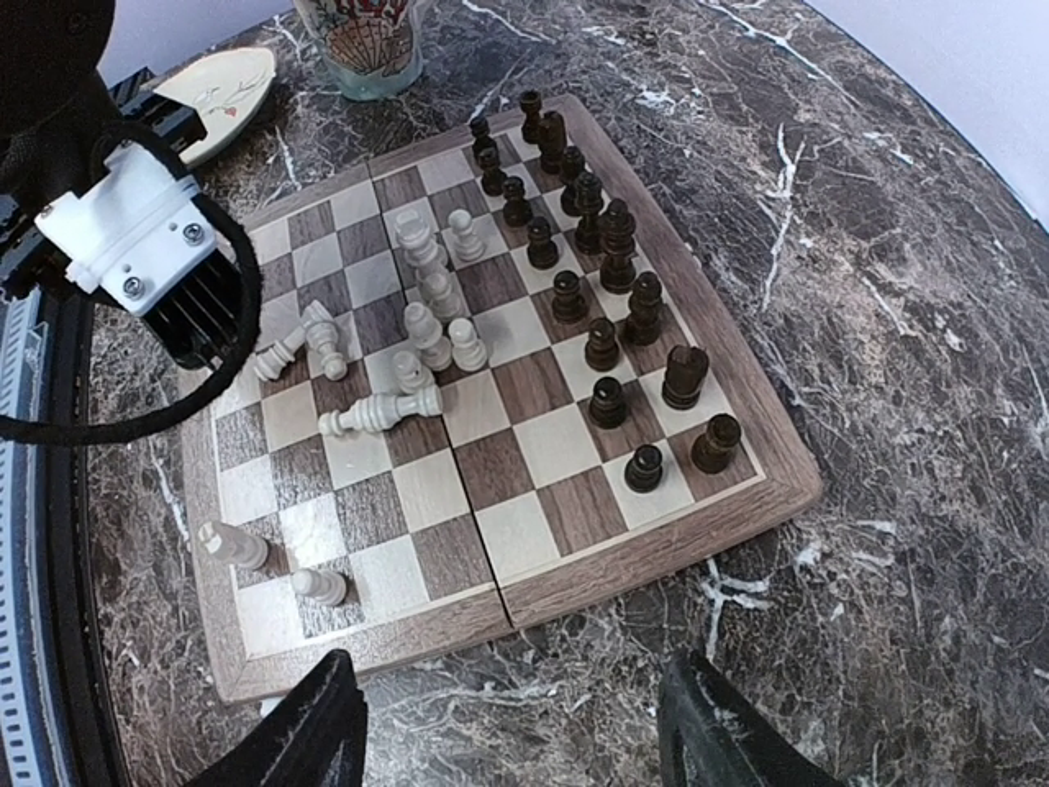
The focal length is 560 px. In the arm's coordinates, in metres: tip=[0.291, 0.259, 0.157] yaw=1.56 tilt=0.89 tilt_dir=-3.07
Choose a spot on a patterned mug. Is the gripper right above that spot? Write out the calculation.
Patterned mug: at (366, 40)
Spot straight below the gripper: (547, 659)
Error right in the image ≈ -0.114 m
Error up in the image ≈ 0.394 m
Image right, in the arm's axes = (cos(yaw), sin(yaw)) = (cos(1.56), sin(1.56)) = (0.011, 1.000)
Image up, in the arm's axes = (-sin(yaw), cos(yaw)) = (-1.000, 0.011)
Move = error right × image right + error up × image up = -0.114 × (0.011, 1.000) + 0.394 × (-1.000, 0.011) = (-0.395, -0.110) m
Goal = tip + move = (0.291, 0.259) + (-0.395, -0.110) = (-0.104, 0.149) m
Distance to move = √((-0.395)² + (-0.110)²) = 0.410 m
Lined up (within 0.02 m)? 0.410 ≥ 0.02, so no
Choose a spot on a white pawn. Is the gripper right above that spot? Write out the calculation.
White pawn: at (467, 348)
Spot straight below the gripper: (547, 659)
Error right in the image ≈ -0.029 m
Error up in the image ≈ 0.133 m
Image right, in the arm's axes = (cos(yaw), sin(yaw)) = (cos(1.56), sin(1.56)) = (0.011, 1.000)
Image up, in the arm's axes = (-sin(yaw), cos(yaw)) = (-1.000, 0.011)
Move = error right × image right + error up × image up = -0.029 × (0.011, 1.000) + 0.133 × (-1.000, 0.011) = (-0.133, -0.028) m
Goal = tip + move = (0.291, 0.259) + (-0.133, -0.028) = (0.158, 0.231) m
Distance to move = √((-0.133)² + (-0.028)²) = 0.136 m
Lined up (within 0.02 m)? 0.136 ≥ 0.02, so no
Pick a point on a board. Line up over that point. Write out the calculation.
Board: at (482, 520)
Spot straight below the gripper: (547, 659)
Error right in the image ≈ -0.025 m
Error up in the image ≈ 0.059 m
Image right, in the arm's axes = (cos(yaw), sin(yaw)) = (cos(1.56), sin(1.56)) = (0.011, 1.000)
Image up, in the arm's axes = (-sin(yaw), cos(yaw)) = (-1.000, 0.011)
Move = error right × image right + error up × image up = -0.025 × (0.011, 1.000) + 0.059 × (-1.000, 0.011) = (-0.059, -0.024) m
Goal = tip + move = (0.291, 0.259) + (-0.059, -0.024) = (0.232, 0.235) m
Distance to move = √((-0.059)² + (-0.024)²) = 0.064 m
Lined up before moving (within 0.02 m)? 0.064 ≥ 0.02, so no
